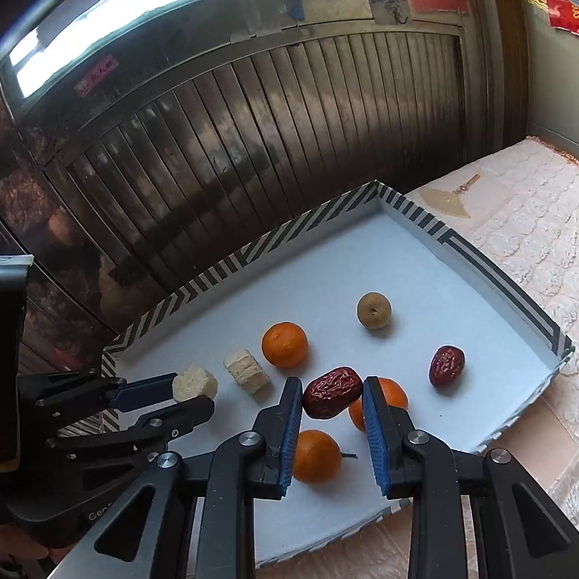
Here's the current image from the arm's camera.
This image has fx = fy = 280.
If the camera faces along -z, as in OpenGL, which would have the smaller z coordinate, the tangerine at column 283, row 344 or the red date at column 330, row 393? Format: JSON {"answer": "the tangerine"}
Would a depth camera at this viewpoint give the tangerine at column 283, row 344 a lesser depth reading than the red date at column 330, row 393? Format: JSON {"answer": "no"}
